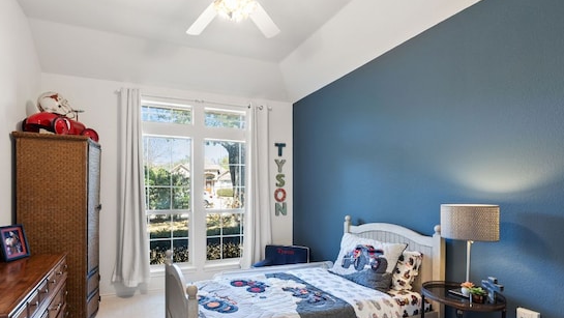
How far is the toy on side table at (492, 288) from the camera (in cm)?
193.0
